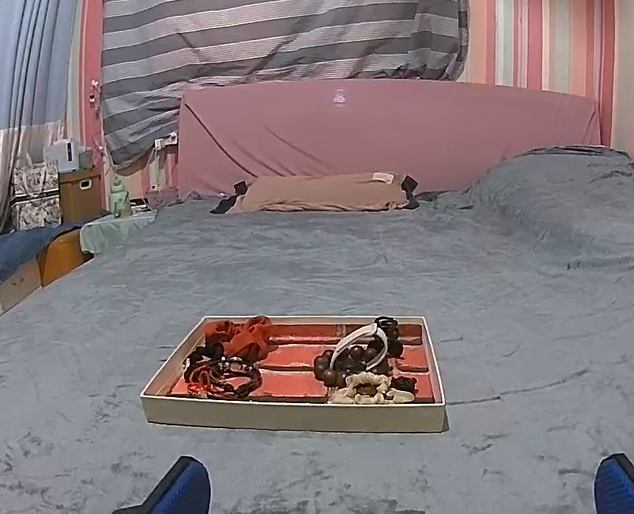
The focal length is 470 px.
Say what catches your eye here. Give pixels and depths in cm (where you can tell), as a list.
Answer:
- shallow cream tray (290, 416): 45.6 cm
- white band (356, 354)

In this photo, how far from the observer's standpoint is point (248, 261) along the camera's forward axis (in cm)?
112.2

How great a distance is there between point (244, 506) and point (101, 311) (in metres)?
0.619

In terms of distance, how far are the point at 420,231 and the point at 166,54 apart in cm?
156.7

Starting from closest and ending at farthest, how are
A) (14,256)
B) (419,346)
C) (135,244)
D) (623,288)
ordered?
(419,346) < (623,288) < (135,244) < (14,256)

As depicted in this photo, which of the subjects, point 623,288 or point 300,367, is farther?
point 623,288

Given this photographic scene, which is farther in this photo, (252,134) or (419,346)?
(252,134)

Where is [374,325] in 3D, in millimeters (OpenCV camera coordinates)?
(69, 82, 561)

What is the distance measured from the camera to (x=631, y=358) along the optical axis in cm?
51.3

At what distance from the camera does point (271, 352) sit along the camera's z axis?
645mm

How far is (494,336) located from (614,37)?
194.7 centimetres

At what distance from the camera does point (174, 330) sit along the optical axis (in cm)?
74.7

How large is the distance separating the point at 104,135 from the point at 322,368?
218.7 centimetres

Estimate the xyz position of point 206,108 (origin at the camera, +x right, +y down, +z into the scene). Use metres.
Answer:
(-0.542, -0.717, 2.140)

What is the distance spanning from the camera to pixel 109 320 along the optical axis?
0.795 m

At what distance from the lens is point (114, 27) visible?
2.048 metres

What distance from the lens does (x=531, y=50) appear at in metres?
1.980

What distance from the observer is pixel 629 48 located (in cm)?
161.2
